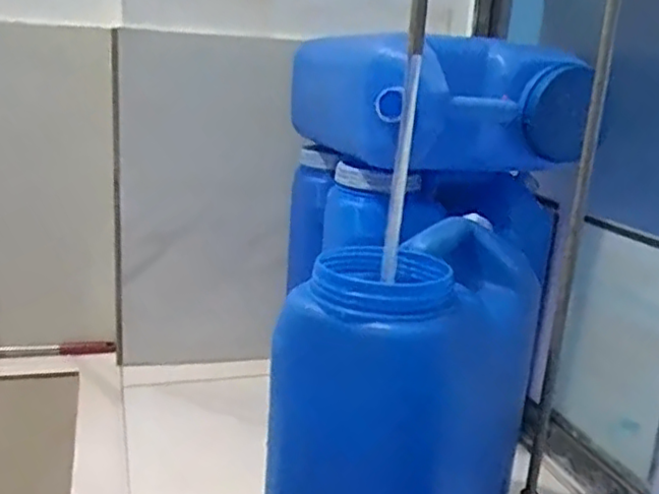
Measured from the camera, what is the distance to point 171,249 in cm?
124.1

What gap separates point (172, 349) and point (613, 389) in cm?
80.7

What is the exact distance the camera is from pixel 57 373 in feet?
4.039

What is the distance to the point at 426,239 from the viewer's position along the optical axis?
0.655 m

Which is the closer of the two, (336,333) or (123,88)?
(336,333)

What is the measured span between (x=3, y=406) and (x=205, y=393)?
353mm

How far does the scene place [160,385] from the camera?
3.964 ft

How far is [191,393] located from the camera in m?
1.200

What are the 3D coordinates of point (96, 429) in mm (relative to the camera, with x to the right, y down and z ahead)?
(-382, 299, 1126)

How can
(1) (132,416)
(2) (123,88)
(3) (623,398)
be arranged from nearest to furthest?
(3) (623,398) < (2) (123,88) < (1) (132,416)

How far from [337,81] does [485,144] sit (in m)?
0.339

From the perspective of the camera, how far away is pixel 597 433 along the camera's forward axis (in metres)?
0.954

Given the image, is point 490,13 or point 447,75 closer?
point 447,75

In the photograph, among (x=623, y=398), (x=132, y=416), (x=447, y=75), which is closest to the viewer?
(x=447, y=75)

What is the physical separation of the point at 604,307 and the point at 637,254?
0.095 metres

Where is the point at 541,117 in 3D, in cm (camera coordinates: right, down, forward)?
(27.4, -16.8, 88.9)

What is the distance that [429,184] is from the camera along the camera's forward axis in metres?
0.985

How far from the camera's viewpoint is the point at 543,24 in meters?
1.312

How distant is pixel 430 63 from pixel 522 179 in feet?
1.015

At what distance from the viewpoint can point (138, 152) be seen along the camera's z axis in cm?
112.6

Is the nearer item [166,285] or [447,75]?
[447,75]

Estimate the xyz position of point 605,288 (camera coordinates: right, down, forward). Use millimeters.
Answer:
(367, 55, 915)

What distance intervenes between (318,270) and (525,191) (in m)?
0.560
